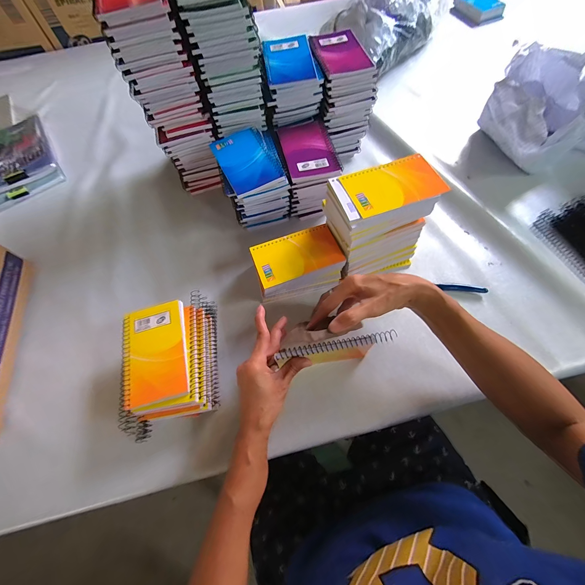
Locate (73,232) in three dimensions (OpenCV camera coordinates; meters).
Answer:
(-0.434, -0.118, 0.550)

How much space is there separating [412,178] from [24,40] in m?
1.293

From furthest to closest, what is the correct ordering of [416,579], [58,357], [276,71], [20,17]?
1. [20,17]
2. [276,71]
3. [58,357]
4. [416,579]

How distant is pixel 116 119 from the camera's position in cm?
71.3

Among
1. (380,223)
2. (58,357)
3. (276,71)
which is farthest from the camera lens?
(276,71)

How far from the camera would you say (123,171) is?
24.66 inches

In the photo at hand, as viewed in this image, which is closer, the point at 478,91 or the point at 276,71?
the point at 276,71

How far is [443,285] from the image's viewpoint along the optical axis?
47.2cm

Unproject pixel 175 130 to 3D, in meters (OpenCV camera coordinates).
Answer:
(-0.204, -0.282, 0.485)

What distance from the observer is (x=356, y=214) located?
0.364 m

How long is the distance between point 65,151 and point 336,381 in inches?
32.28

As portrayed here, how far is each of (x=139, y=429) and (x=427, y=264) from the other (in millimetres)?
503

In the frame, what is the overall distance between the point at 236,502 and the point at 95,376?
290mm

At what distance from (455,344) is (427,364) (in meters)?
0.079

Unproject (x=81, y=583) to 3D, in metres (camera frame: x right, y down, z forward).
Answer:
(-0.744, 1.027, 0.982)

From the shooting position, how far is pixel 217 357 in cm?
42.5

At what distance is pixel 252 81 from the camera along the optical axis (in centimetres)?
44.5

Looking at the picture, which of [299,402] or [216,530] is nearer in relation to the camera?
[216,530]

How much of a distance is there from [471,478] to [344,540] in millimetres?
265

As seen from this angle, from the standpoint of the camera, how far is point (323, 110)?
1.720 feet

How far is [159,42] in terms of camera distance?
1.234 feet

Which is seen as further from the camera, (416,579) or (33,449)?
(33,449)

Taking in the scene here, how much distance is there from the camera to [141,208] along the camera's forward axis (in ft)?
1.883
